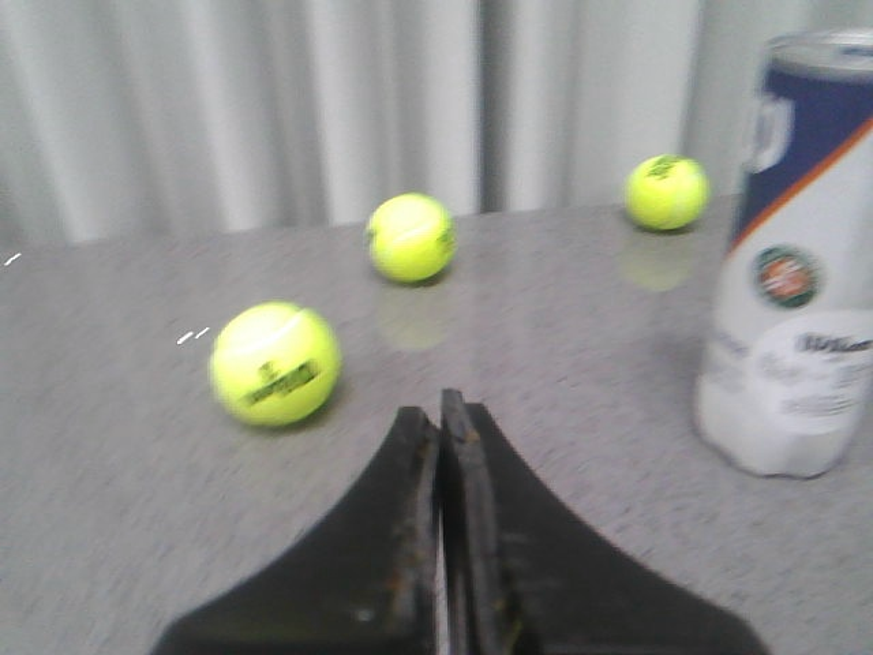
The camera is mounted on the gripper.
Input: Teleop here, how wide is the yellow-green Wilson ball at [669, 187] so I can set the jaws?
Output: 6.9 cm
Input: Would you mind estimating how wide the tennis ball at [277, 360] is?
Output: 7.2 cm
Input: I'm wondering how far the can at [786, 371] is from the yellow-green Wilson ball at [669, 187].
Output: 29.4 cm
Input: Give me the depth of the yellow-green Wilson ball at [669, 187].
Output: 57.6 cm
